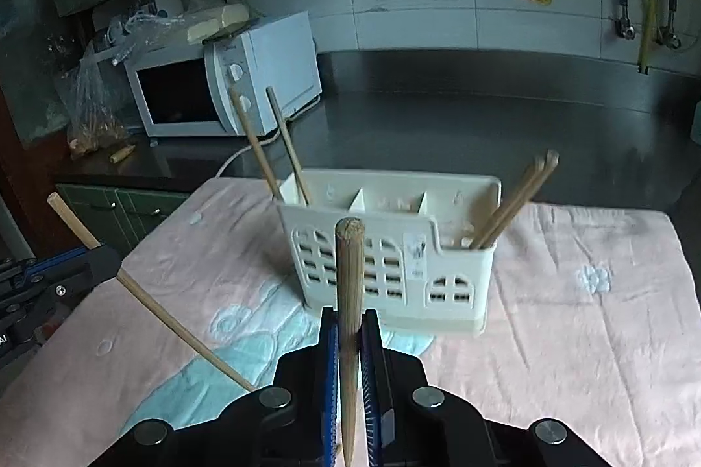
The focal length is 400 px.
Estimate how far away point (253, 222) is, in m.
0.595
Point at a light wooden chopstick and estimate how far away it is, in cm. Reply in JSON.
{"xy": [348, 285], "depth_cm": 10.3}
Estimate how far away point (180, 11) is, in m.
1.063
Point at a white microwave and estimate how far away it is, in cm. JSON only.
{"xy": [220, 83], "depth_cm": 82.8}
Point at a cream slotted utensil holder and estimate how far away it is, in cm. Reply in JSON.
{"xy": [397, 278], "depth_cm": 35.1}
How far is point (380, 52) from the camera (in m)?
1.024
